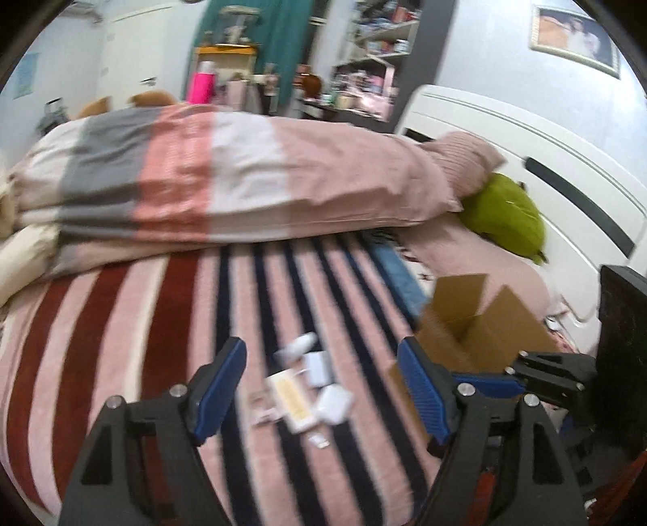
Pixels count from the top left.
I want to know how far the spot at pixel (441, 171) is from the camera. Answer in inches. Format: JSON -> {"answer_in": 21.4}
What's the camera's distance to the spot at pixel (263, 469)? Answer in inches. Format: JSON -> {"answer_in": 8.2}
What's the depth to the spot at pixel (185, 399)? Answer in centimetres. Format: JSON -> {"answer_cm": 6.8}
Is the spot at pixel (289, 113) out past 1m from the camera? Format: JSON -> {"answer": true}
